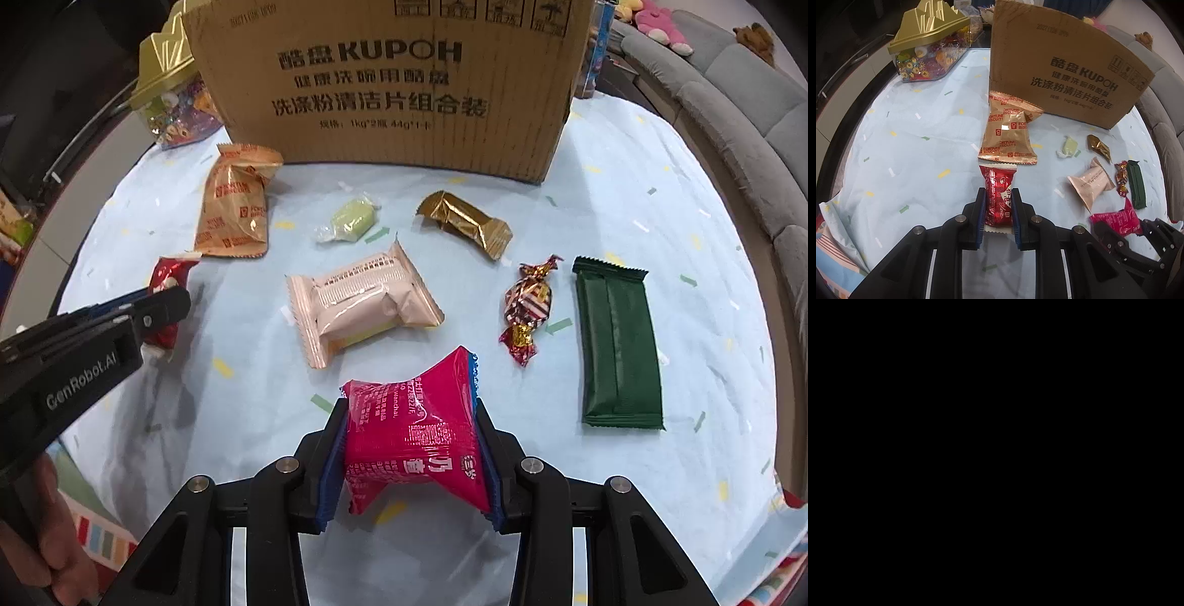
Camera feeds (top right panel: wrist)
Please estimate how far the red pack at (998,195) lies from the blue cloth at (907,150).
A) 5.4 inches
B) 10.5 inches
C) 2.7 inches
A)
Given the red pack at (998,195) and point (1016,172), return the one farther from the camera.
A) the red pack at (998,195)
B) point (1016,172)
B)
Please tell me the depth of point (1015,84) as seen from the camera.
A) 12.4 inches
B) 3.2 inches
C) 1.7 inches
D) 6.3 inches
D)
